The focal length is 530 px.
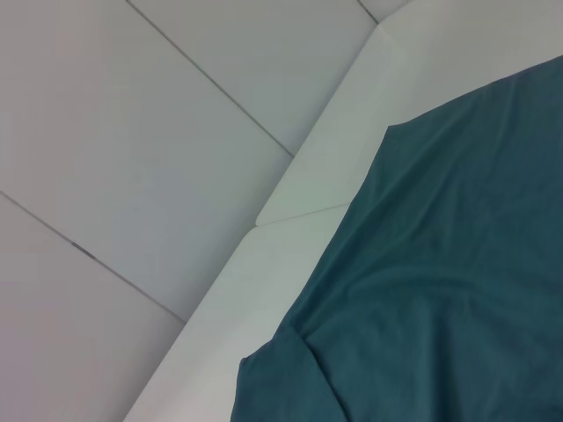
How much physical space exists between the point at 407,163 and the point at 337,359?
0.265 m

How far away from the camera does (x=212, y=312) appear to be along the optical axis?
911mm

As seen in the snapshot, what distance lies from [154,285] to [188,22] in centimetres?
53.3

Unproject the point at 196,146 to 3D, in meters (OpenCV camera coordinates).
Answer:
(-0.183, -0.138, 1.086)

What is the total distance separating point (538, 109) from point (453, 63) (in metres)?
0.281

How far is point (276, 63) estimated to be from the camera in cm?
118.5

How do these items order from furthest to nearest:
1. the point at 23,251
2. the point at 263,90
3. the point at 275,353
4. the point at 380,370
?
the point at 263,90 → the point at 23,251 → the point at 275,353 → the point at 380,370

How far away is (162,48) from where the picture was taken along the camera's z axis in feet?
3.479

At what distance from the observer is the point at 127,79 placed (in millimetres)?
1024

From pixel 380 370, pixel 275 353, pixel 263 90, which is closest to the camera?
pixel 380 370

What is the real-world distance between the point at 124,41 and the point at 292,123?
38.6 cm

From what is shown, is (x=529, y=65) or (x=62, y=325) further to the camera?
(x=62, y=325)

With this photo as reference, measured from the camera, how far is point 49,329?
927 mm

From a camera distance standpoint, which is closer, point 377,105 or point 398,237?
point 398,237

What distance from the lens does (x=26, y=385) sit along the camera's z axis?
897 millimetres

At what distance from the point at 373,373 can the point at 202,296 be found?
0.652 meters

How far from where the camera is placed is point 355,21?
4.224 ft

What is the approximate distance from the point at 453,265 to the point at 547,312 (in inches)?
4.44

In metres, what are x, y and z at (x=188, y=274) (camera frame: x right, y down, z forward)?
(-0.195, 0.121, 1.061)

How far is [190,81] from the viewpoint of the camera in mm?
1086

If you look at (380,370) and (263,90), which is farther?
(263,90)

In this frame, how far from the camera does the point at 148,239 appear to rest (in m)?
1.026

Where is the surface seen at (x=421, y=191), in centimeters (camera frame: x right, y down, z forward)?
(15.2, -2.6, 59.9)
